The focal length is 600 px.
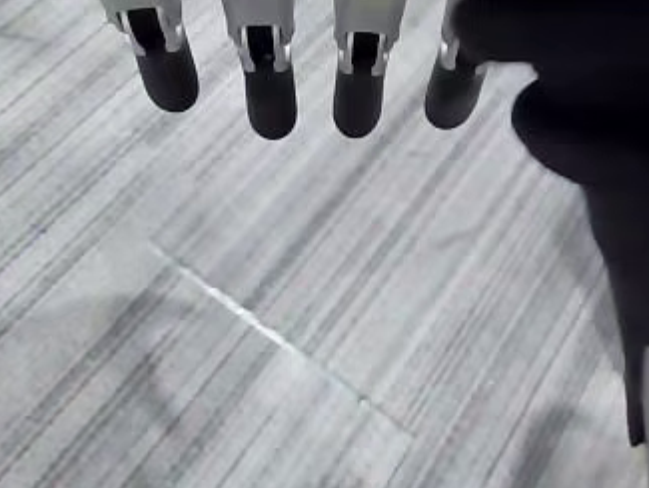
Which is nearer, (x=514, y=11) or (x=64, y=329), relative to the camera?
(x=514, y=11)

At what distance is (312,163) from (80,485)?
35.0 cm

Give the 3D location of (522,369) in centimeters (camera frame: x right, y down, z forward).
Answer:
(19.0, 12.0, 56.8)

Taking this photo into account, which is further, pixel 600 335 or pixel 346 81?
pixel 600 335

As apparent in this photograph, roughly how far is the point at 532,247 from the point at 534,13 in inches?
23.14

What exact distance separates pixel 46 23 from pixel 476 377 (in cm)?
57.4

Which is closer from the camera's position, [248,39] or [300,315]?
[248,39]

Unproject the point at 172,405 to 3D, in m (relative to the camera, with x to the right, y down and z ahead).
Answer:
(-0.128, 0.137, 0.541)

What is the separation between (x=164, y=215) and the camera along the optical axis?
0.60m

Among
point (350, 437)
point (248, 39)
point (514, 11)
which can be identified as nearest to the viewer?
point (514, 11)

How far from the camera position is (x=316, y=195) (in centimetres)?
61.9

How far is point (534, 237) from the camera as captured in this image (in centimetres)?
61.8

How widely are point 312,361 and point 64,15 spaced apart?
1.490 feet

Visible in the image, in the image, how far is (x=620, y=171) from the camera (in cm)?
7.8

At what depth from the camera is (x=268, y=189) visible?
618 millimetres

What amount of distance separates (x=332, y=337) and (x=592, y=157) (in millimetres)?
500

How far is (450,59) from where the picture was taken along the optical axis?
0.579 ft

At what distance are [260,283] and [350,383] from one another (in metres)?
0.13

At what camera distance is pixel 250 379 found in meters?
0.55

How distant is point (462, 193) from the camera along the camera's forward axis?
632 mm

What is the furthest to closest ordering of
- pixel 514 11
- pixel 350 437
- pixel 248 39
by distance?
1. pixel 350 437
2. pixel 248 39
3. pixel 514 11

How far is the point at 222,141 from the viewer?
0.63 meters

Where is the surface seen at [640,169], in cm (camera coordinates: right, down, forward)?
(4.2, -1.0, 7.6)
